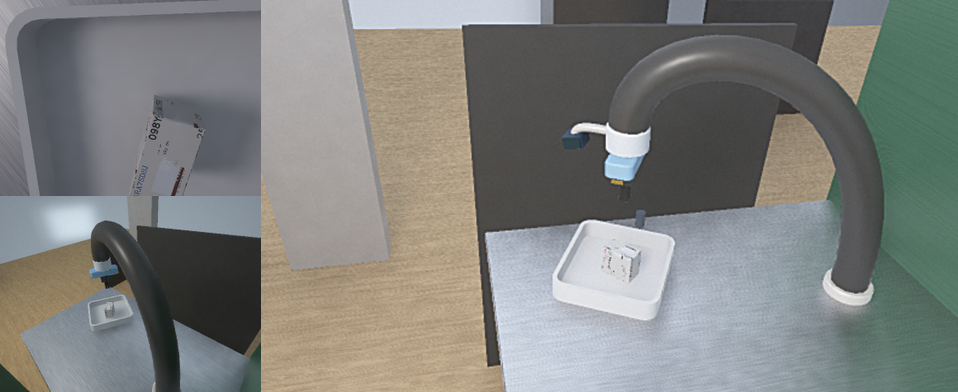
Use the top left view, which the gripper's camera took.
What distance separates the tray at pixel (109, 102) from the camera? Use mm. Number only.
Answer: 266
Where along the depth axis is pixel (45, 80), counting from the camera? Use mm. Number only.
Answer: 267
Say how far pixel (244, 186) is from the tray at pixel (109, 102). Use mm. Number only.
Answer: 144
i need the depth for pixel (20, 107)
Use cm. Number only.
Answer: 23.7
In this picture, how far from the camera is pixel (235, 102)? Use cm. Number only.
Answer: 25.6
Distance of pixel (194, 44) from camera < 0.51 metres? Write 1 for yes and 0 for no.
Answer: 1
